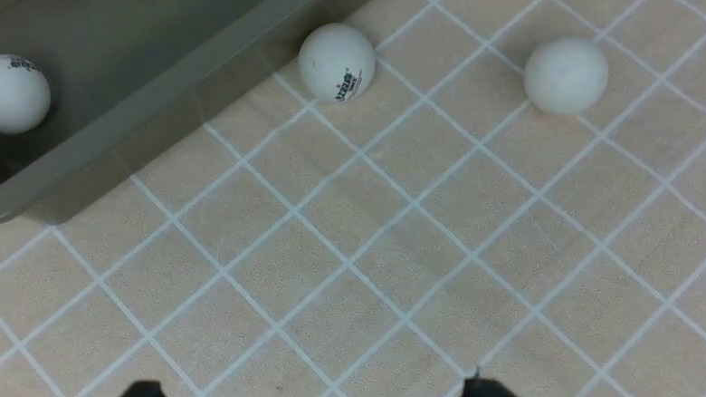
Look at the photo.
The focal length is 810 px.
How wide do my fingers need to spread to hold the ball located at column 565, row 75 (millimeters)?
39 mm
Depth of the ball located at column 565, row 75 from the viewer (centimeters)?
39.9 cm
